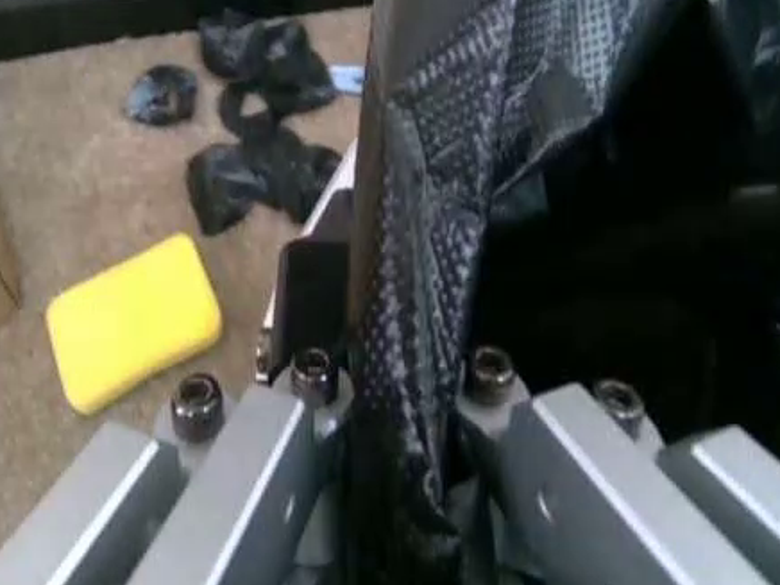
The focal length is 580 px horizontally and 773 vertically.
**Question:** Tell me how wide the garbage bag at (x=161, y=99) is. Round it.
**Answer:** 6cm

